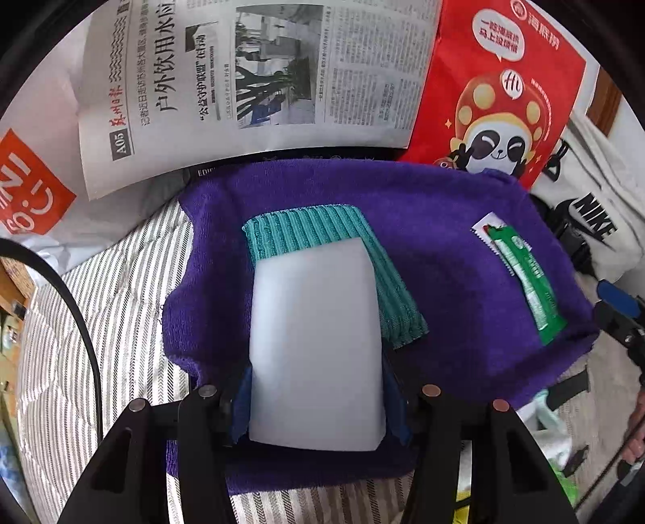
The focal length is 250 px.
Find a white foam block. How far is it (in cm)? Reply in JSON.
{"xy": [317, 391], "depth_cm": 8.7}
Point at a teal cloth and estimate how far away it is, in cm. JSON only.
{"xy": [274, 233], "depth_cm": 15.7}
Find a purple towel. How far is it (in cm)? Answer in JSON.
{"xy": [482, 350], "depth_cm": 14.2}
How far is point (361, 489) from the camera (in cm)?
9.9
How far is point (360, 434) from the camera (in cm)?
7.9
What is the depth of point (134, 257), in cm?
17.0
